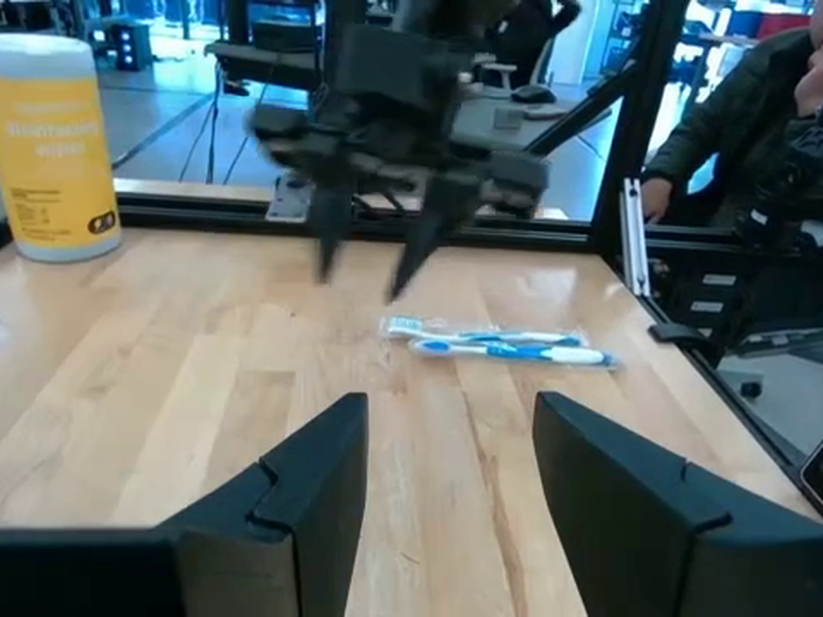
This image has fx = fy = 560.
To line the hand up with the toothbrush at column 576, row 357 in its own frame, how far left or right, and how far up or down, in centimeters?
It's 15.3 cm right and 15.6 cm down.
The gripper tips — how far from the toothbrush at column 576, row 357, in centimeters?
Distance is 42.9 cm.
